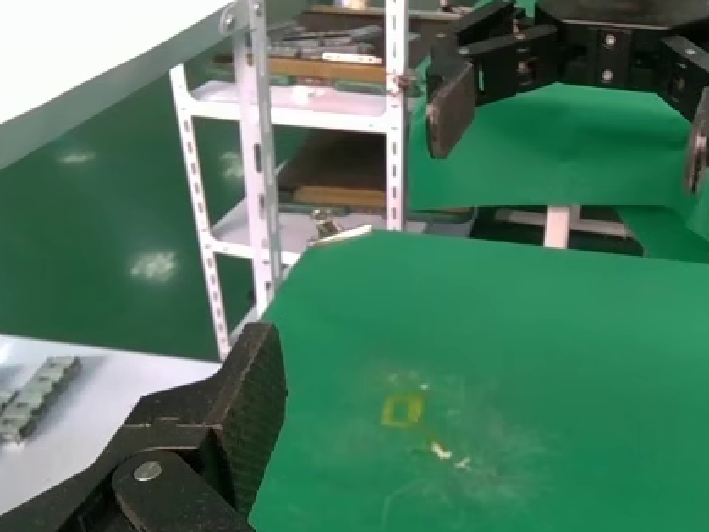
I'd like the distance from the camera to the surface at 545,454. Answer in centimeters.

54.6 cm

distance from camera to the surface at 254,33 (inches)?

25.2 in

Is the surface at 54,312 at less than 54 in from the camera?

no

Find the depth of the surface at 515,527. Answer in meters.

0.490 m

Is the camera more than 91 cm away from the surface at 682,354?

no

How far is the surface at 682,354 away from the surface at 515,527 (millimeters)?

262 mm

